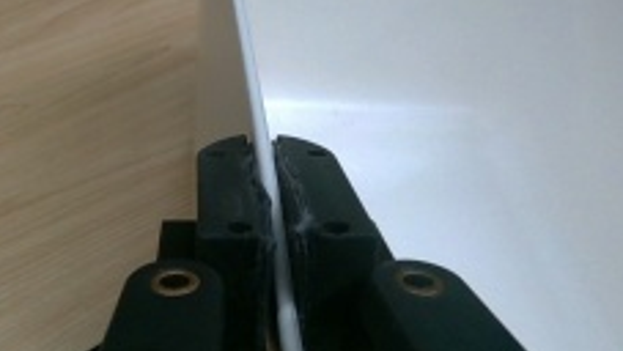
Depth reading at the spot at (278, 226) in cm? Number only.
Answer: 8.8
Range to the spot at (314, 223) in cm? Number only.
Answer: 8.0
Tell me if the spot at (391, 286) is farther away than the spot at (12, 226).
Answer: no
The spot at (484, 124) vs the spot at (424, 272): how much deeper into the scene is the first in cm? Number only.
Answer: 23.7
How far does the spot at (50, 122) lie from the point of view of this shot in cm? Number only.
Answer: 28.3
